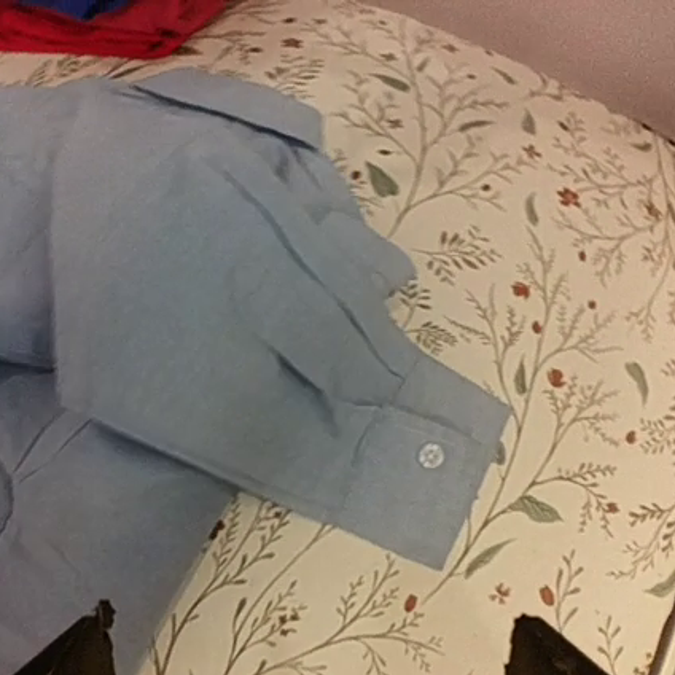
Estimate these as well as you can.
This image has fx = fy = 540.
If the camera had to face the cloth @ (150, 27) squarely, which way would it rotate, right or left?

Left.

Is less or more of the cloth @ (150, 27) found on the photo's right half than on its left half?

Less.

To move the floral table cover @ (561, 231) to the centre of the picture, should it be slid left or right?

Left.

